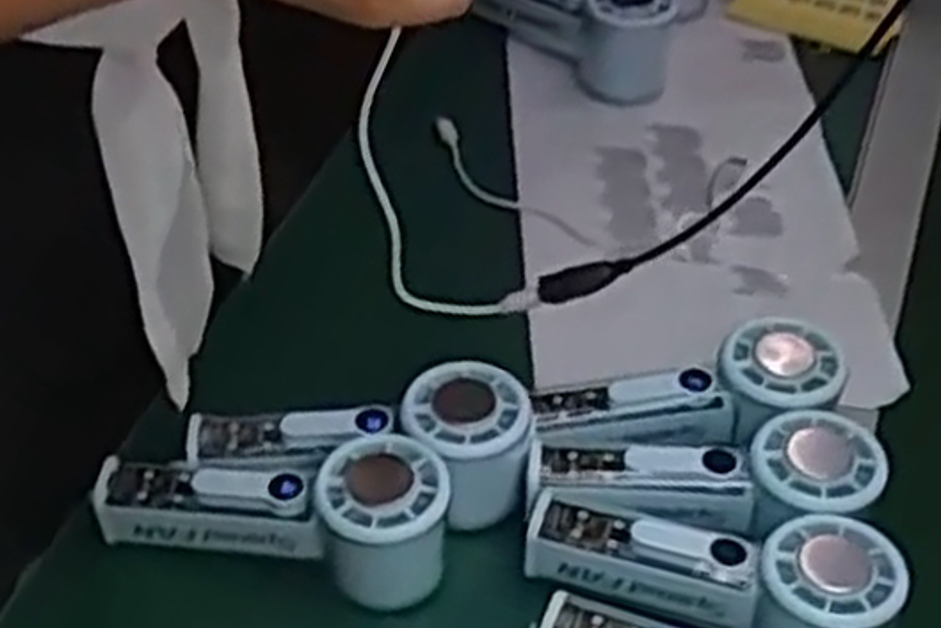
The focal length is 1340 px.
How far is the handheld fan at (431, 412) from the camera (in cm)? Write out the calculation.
Endpoints: (190, 421), (517, 507)
Real size: about 15.3 cm
Size in the image = sqrt((517 - 190)^2 + (507 - 421)^2) = 338 px
Depth = focal length * real size / size in the image = 1340 * 15.3 / 338 = 60.7 cm
